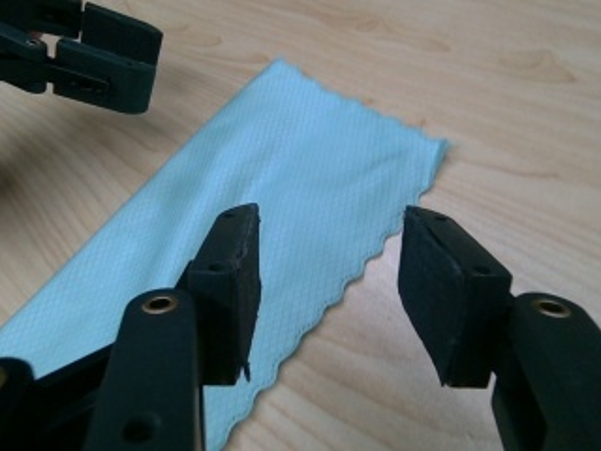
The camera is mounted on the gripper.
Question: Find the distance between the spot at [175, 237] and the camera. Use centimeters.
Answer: The spot at [175, 237] sits about 20.2 centimeters away.

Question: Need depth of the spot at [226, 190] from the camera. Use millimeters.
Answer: 213 millimeters, roughly.

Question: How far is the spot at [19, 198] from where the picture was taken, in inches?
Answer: The spot at [19, 198] sits about 9.6 inches away.

